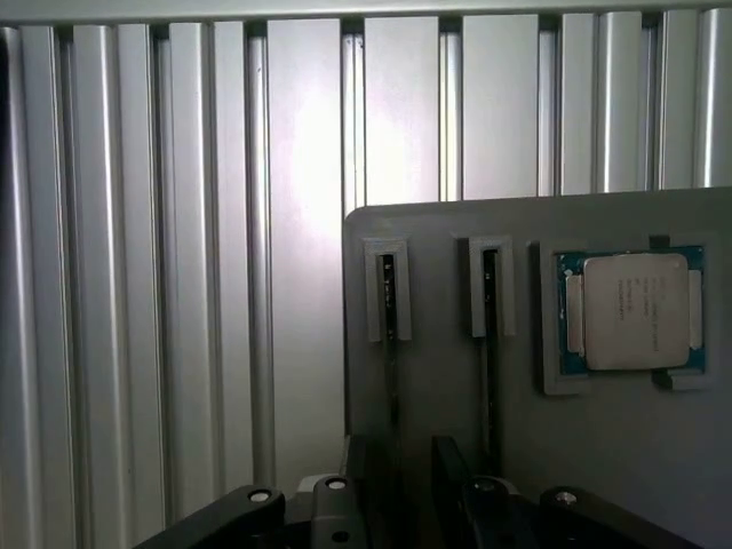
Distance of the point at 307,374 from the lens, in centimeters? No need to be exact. 19 cm
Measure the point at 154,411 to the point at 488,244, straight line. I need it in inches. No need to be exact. 6 in
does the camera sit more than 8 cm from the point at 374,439 yes
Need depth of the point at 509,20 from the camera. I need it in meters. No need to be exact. 0.18 m
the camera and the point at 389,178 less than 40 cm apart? yes
